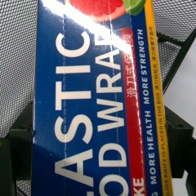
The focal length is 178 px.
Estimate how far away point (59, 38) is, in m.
0.085
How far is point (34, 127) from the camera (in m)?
0.077
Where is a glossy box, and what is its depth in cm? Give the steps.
Pixel: (93, 101)
Edges: (34, 98), (162, 98)
Size in pixels = 162 − 34 = 128 px
True size ≈ 5.6 cm
Depth = focal length × true size / size in pixels = 178 × 5.6 / 128 = 7.8 cm
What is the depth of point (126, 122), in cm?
7.4
